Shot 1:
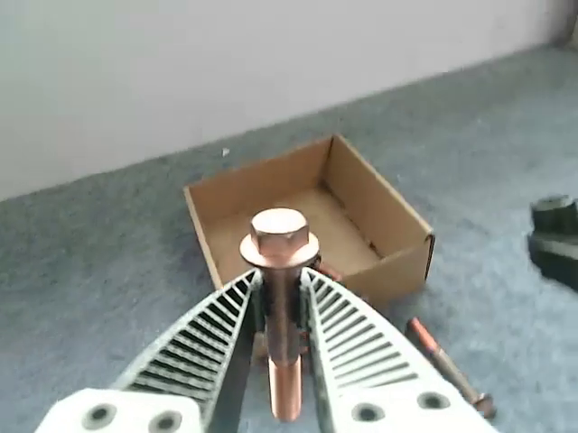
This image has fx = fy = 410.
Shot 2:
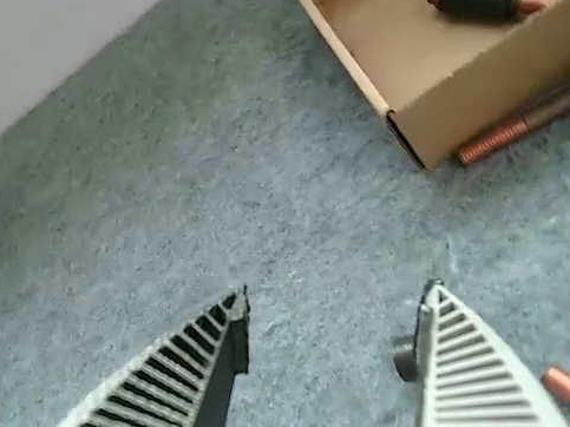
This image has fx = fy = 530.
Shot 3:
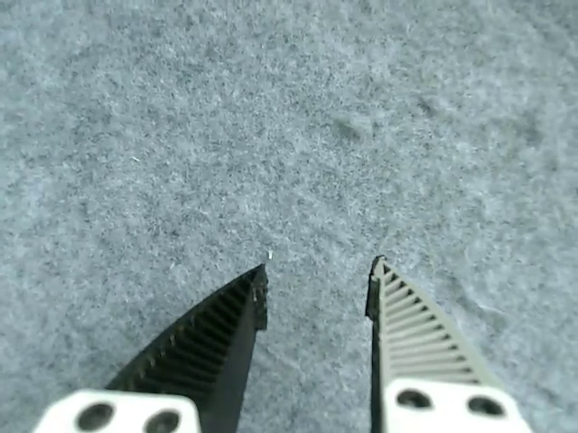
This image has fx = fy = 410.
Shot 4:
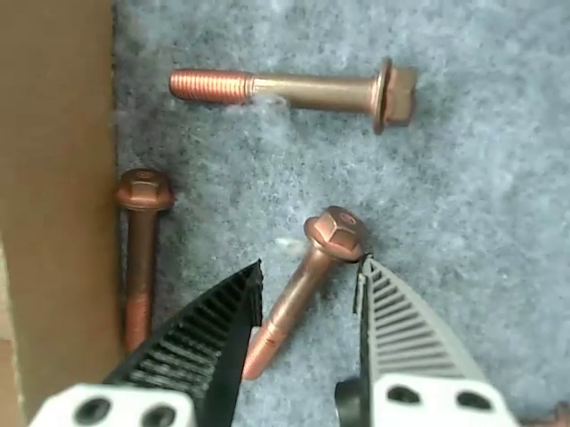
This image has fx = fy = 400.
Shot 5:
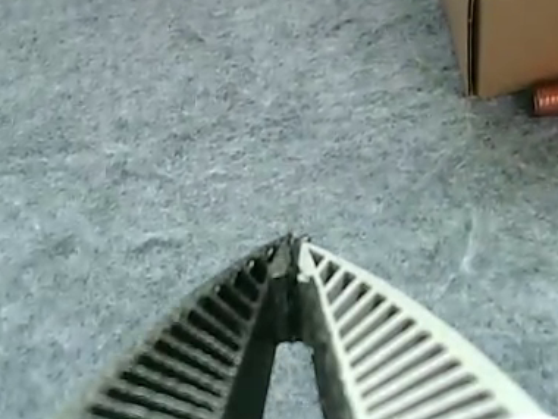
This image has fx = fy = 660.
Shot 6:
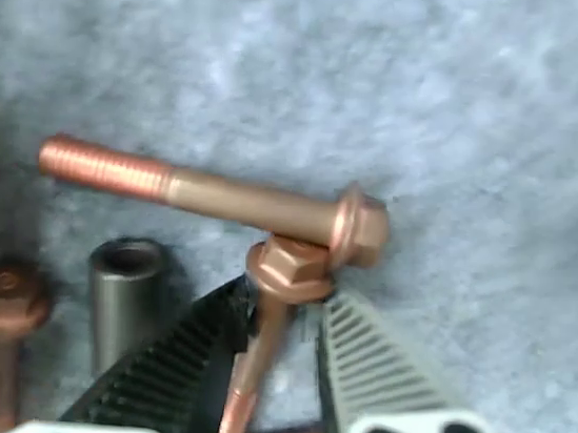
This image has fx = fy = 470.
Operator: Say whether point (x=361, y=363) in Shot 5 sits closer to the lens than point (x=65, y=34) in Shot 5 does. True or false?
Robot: True
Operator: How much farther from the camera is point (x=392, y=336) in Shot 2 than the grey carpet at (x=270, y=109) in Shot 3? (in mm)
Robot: 81 millimetres
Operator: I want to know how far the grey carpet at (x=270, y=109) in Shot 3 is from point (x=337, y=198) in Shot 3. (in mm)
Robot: Roughly 40 millimetres
